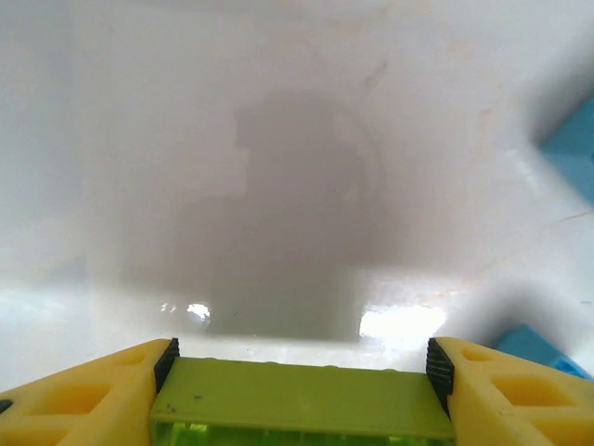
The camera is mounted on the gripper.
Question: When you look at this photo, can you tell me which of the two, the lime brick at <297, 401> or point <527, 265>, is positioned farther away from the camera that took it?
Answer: Point <527, 265>

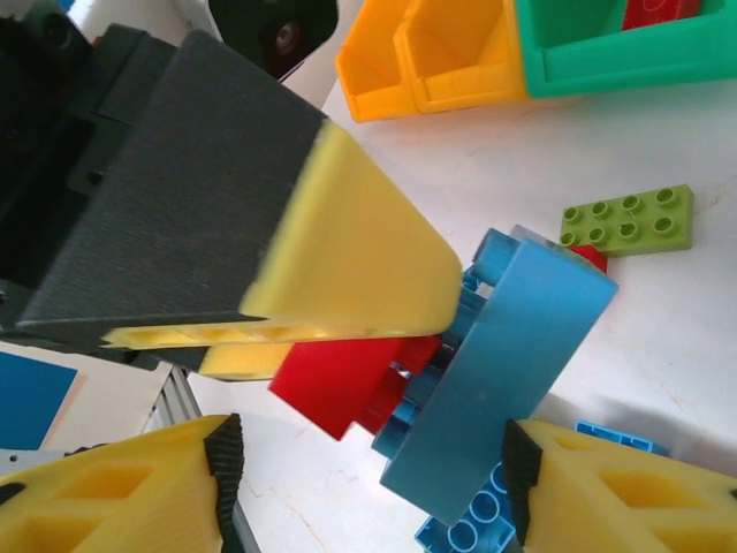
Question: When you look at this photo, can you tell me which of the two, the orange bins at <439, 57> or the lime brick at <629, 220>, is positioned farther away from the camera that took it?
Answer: The orange bins

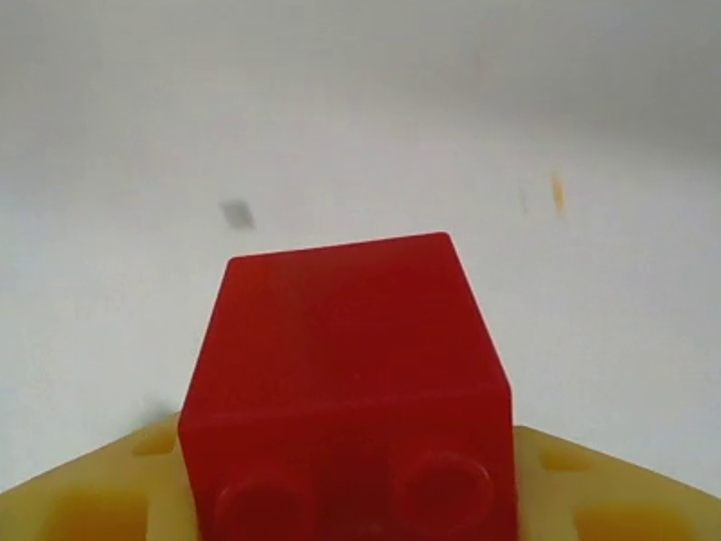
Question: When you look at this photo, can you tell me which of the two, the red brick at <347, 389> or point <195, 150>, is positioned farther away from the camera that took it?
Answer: Point <195, 150>

